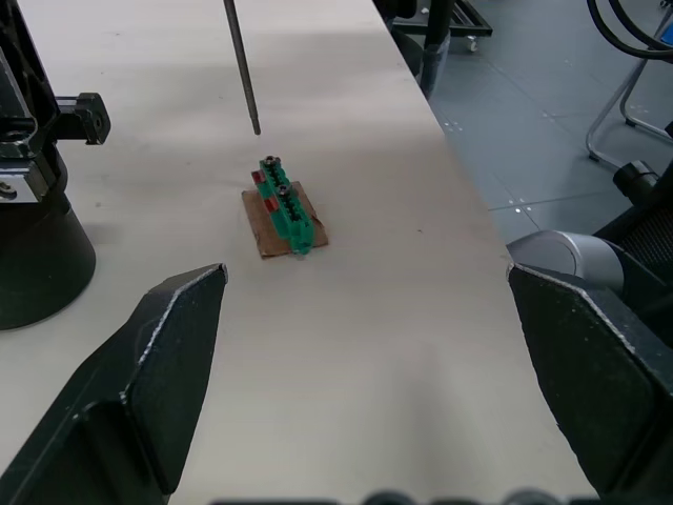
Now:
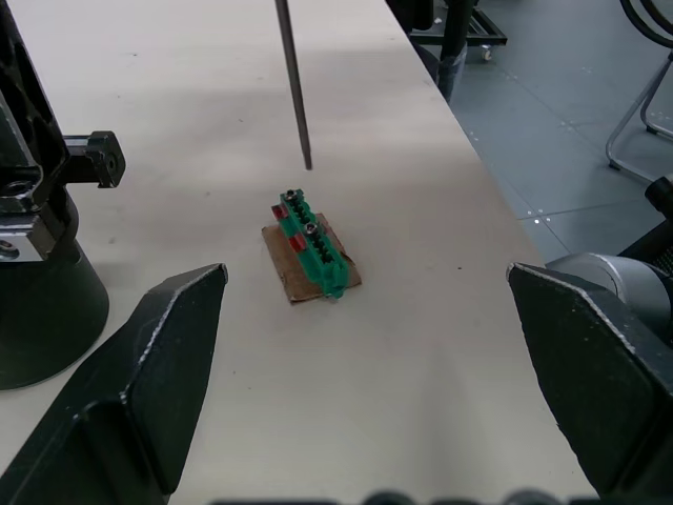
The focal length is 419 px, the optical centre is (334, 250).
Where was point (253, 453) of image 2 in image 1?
[227, 382]
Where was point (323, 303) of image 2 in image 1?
[291, 259]
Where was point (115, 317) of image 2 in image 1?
[101, 270]
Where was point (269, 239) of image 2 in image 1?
[248, 202]
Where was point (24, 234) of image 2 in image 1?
[22, 176]
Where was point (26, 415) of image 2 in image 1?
[21, 351]
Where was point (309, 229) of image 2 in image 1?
[281, 191]
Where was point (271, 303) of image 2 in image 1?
[246, 259]
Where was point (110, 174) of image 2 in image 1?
[97, 131]
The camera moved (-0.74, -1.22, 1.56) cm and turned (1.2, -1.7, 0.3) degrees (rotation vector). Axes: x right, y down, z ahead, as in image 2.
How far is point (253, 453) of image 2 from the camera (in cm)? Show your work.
Same point in image 1: (227, 382)
Lens distortion: small
Without the rotation = (227, 382) rotated by (-1.2, 1.7, -0.3) degrees = (240, 391)
Parallax in y = 391 - 453 = -62 px
Pixels from centre = 391 - 250 = 141 px
Depth = (focal length · move down - pixels from centre · move ahead) / parallax = (419 · (-1.22) - 141 · 1.56) / (-62) = (-511.18 - 219.96) / (-62) = -731.14 / (-62) = 11.8 cm
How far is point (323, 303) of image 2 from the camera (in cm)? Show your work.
Same point in image 1: (291, 259)
Lens distortion: small
Without the rotation = (291, 259) rotated by (-1.2, 1.7, -0.3) degrees = (304, 268)
Parallax in y = 268 - 303 = -35 px
Pixels from centre = 268 - 250 = 18 px
Depth = (focal length · move down - pixels from centre · move ahead) / parallax = (419 · (-1.22) - 18 · 1.56) / (-35) = (-511.18 - 28.08) / (-35) = -539.26 / (-35) = 15.4 cm
